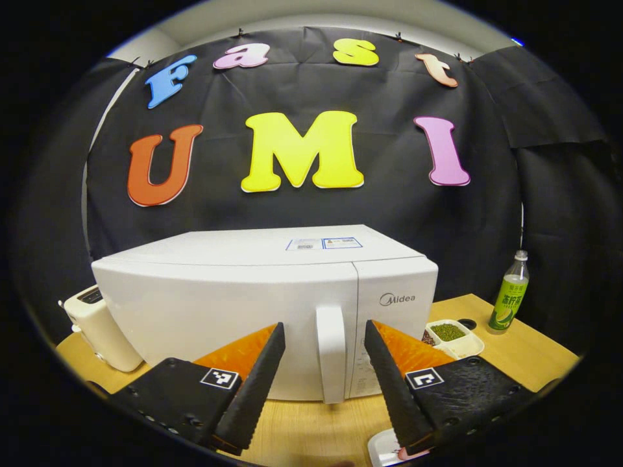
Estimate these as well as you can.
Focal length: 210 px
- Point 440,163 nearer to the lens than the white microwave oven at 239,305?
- no
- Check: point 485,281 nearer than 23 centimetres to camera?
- no
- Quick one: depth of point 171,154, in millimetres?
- 518 millimetres, roughly.
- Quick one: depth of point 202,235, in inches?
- Somewhere near 14.2 inches.
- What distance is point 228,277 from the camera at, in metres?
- 0.150 metres.
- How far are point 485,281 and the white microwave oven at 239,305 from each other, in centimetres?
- About 82.9 centimetres apart.
